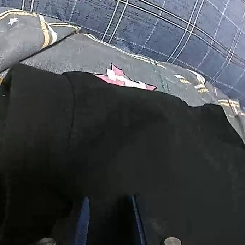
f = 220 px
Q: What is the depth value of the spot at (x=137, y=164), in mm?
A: The depth is 144 mm.
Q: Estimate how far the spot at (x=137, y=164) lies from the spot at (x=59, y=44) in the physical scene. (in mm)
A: 200 mm
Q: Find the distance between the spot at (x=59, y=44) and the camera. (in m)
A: That's 0.264 m.
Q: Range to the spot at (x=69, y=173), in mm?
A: It's about 117 mm away.
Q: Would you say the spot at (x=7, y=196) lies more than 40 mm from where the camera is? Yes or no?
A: yes
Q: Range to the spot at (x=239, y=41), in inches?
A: Roughly 19.0 in.
